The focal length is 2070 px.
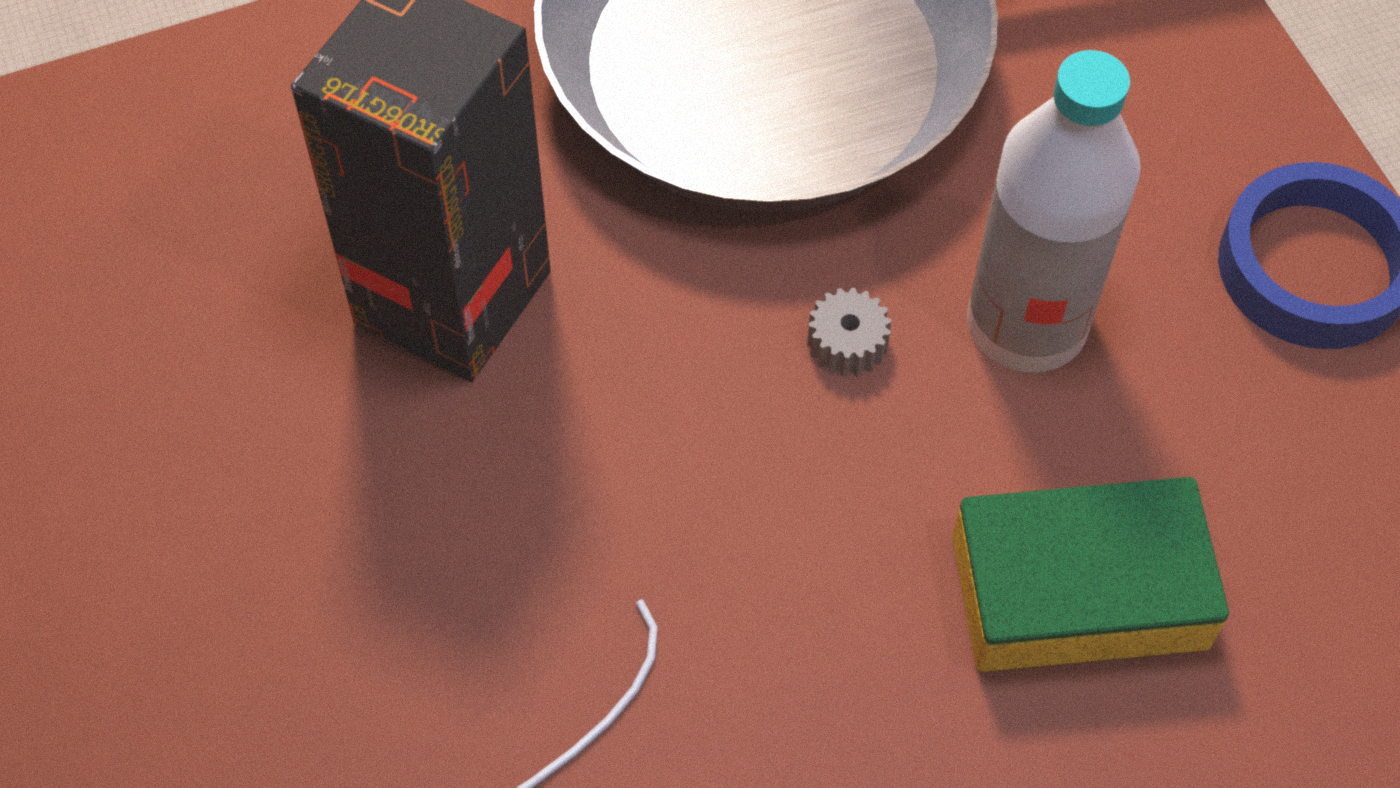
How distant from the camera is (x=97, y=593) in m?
0.958

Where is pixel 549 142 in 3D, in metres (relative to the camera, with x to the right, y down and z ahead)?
(-0.079, -0.132, 1.087)

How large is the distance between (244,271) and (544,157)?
0.165m

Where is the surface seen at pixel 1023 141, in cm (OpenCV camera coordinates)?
(14.1, -11.0, 90.5)

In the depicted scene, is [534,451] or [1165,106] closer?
[534,451]

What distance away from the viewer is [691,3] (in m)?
1.129

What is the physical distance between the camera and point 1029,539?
93.2 cm

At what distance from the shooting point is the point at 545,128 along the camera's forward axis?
109.2 centimetres

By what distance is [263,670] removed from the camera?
0.940m

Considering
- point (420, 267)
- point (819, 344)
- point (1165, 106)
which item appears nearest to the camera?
point (420, 267)

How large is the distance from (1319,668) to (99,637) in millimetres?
557

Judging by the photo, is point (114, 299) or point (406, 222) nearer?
point (406, 222)

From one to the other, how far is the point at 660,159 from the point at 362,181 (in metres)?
0.218

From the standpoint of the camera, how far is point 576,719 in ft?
3.049

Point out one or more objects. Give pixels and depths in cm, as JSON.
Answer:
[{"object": "sponge", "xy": [1088, 574], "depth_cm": 92.4}, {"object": "box", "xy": [429, 174], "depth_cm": 86.5}]

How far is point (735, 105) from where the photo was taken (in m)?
1.095

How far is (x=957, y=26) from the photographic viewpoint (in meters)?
1.100

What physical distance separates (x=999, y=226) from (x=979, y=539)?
142 millimetres
